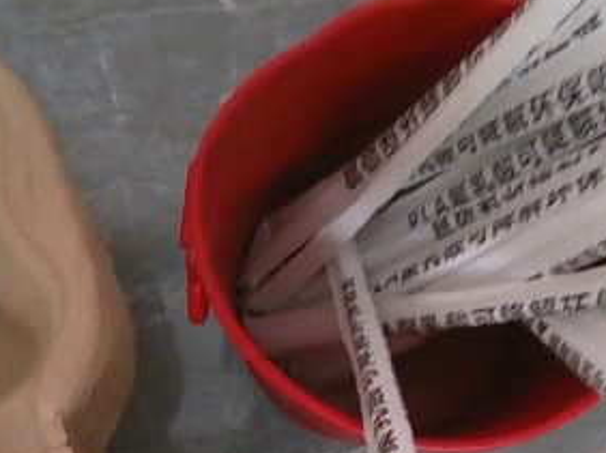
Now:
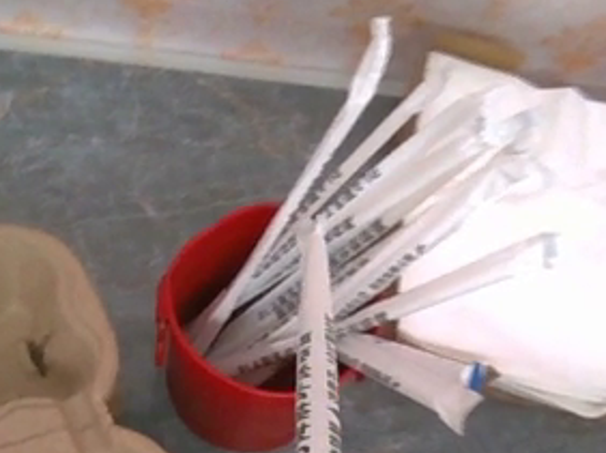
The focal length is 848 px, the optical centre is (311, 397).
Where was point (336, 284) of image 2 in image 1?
[581, 190]
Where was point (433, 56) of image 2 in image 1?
out of view
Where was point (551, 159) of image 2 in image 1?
out of view
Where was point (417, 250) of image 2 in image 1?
out of view
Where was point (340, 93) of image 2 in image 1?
out of view
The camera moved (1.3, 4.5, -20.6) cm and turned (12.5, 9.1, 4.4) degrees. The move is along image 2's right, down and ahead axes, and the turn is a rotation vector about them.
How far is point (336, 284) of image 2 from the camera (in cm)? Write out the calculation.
Match in image 1: (581, 190)
Lens distortion: small
Corrected for the turn = (581, 190) rotated by (-12.5, -9.1, -4.4) degrees = (424, 369)
Parallax in x = 424 - 336 = 88 px
Pixels from centre = 424 - 311 = 113 px
Depth = (focal length · move right - pixels from centre · move ahead) / parallax = (848 · 1.3 - 113 · (-20.6)) / 88 = (1102.4 - (-2327.8)) / 88 = 3430.2 / 88 = 39.0 cm
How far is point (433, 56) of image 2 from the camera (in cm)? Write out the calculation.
Match in image 1: out of view, so can't triangulate
Estimated depth ≈ 52.3 cm
